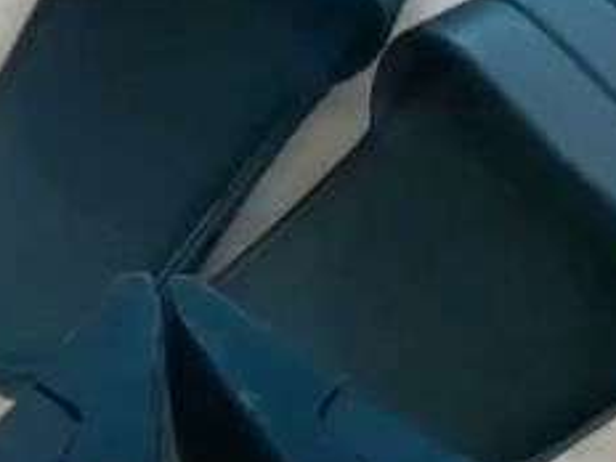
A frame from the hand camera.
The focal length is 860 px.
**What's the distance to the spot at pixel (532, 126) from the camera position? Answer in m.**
0.23 m

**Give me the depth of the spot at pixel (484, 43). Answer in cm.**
24 cm

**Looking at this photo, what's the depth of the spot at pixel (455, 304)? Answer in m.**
0.25 m

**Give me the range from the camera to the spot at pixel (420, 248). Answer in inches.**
10 in

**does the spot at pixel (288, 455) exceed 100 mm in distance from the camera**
no

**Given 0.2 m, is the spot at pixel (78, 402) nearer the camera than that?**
yes

